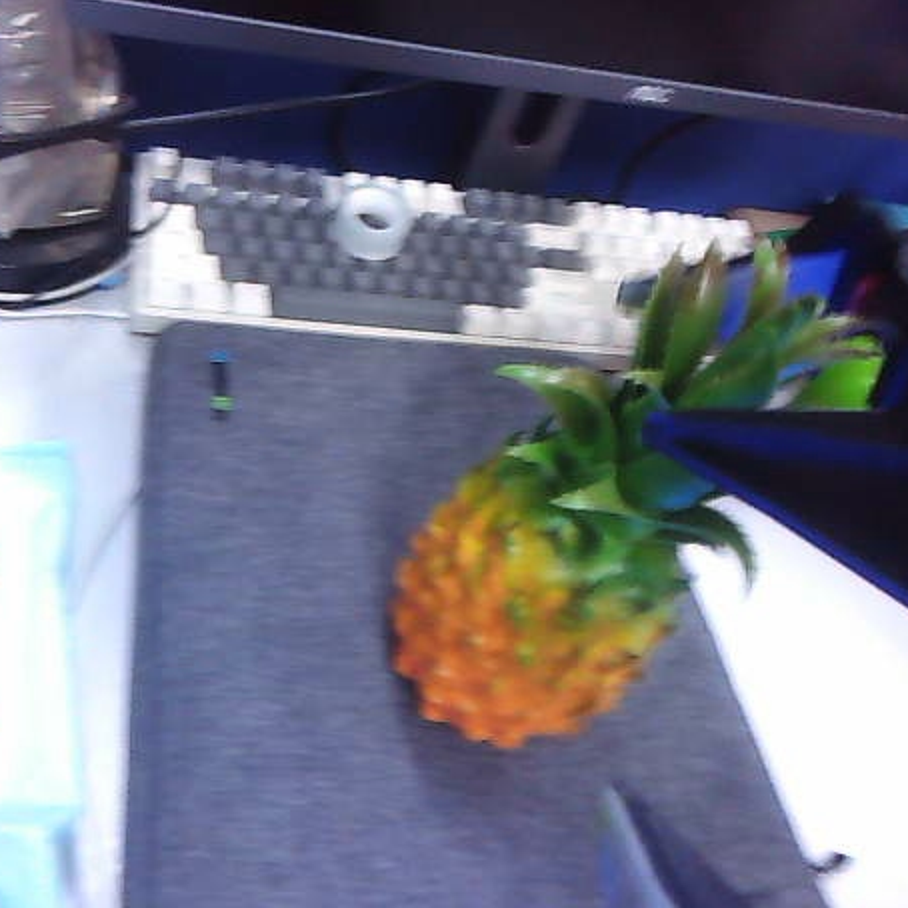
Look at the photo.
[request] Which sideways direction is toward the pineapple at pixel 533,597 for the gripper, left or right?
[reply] Right.
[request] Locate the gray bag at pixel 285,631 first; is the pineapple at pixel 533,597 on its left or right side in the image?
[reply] Right.
